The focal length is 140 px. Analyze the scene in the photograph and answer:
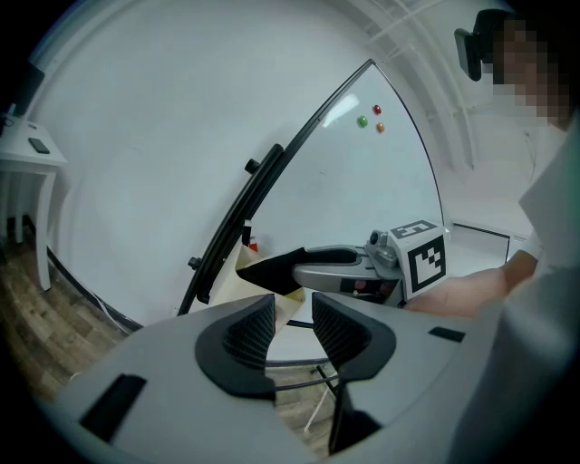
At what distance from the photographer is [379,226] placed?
1.216 feet

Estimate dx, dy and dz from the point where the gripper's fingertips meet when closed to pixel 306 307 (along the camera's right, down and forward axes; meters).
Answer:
(0.032, 0.153, 0.224)

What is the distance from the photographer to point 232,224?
0.216 meters

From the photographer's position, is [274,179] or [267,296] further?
[274,179]

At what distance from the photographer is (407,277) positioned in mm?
117

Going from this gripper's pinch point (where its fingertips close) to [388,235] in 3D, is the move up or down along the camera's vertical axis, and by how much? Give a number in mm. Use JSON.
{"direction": "up", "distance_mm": 47}

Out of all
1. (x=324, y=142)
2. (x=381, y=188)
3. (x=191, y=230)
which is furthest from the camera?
(x=381, y=188)

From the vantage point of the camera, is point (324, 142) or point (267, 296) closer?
point (267, 296)

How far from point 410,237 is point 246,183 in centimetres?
25.1

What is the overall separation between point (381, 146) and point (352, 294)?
0.404 metres

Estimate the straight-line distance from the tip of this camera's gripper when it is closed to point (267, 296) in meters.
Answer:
0.029

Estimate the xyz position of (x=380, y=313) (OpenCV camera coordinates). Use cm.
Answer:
(5.5, 5.1, 6.9)

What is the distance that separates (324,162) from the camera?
0.863 feet

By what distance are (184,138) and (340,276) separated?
316mm

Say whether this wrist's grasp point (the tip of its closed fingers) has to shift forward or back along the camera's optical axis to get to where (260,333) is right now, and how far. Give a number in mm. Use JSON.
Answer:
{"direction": "back", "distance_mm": 26}

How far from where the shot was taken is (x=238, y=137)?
200mm

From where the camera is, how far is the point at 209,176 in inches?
7.86

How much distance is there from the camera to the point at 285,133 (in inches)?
8.83

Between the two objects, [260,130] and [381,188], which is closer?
[260,130]

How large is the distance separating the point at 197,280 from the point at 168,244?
3.33 inches

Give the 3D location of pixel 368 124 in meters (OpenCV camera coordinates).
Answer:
(0.207, -0.286, 0.286)

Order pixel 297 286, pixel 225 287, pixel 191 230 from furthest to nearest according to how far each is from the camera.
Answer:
pixel 191 230, pixel 297 286, pixel 225 287

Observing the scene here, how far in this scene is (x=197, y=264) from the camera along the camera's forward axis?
209 mm

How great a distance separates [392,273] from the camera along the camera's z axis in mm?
129

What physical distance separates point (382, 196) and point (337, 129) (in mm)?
229

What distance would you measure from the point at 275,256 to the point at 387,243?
0.152m

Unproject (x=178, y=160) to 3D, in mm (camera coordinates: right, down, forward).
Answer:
(-190, -117, 175)
